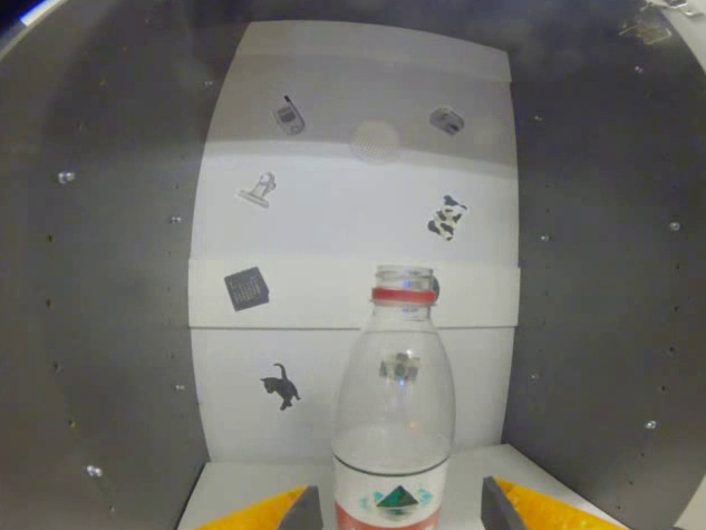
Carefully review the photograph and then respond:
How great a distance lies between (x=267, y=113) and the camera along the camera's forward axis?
0.363 meters

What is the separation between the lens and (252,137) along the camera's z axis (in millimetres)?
359

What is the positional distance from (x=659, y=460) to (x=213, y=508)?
369 millimetres

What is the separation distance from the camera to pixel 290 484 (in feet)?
0.924

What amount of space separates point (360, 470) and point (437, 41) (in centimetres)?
54.5

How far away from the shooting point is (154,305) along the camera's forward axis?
0.819 feet

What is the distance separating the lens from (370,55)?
0.386m

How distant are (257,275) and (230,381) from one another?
12.3cm

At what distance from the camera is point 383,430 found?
14.0cm

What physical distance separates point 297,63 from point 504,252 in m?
0.363

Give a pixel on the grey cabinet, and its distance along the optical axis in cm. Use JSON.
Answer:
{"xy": [113, 294], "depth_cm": 18.6}

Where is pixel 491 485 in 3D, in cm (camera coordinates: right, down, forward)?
(5.5, 10.3, 11.3)

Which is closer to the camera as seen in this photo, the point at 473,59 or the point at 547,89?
the point at 547,89

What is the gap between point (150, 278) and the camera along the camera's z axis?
243 millimetres

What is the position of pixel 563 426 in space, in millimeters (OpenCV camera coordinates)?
(196, 169, 259)

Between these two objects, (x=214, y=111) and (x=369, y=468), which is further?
(x=214, y=111)

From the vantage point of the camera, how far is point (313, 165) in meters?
0.363

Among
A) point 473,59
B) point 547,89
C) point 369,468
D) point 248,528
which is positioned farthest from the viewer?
point 473,59
